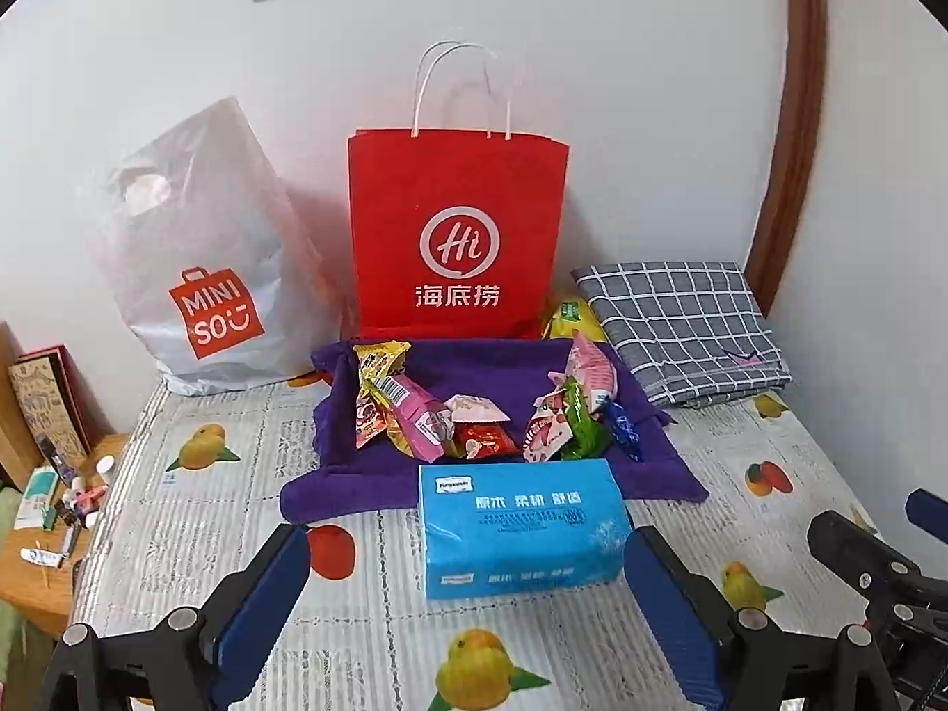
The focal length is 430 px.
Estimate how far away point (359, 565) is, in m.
0.314
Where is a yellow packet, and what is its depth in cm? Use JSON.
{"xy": [572, 314], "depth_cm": 54.0}
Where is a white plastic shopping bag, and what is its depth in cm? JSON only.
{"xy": [213, 270], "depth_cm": 35.0}
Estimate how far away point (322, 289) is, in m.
0.450
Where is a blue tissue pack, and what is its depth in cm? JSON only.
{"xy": [499, 527], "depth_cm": 28.2}
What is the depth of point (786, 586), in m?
0.298
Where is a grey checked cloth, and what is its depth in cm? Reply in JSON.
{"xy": [688, 327], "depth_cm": 55.3}
